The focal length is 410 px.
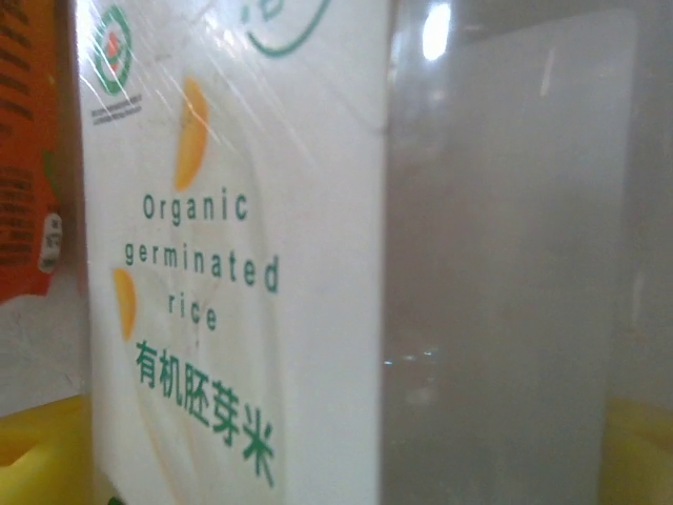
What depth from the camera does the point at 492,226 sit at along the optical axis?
110mm

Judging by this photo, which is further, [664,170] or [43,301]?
[43,301]

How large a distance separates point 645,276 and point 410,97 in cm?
7.7

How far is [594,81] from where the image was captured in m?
0.105

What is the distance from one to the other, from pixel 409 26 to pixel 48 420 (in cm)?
12.0

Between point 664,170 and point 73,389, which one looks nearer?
point 664,170

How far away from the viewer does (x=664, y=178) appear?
0.343 feet

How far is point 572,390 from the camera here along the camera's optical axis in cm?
10.8

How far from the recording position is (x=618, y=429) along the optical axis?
0.072m

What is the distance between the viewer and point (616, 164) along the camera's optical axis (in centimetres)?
10.6

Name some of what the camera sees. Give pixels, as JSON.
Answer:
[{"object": "white-labelled bottle", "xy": [232, 264]}]

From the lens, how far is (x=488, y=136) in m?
0.109

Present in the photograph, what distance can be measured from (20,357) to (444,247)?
0.432 feet

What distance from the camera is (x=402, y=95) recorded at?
0.111m

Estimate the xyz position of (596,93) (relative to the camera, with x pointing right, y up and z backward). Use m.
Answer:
(0.068, 0.041, -0.106)

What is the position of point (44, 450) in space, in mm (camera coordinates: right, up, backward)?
(-45, -31, -65)
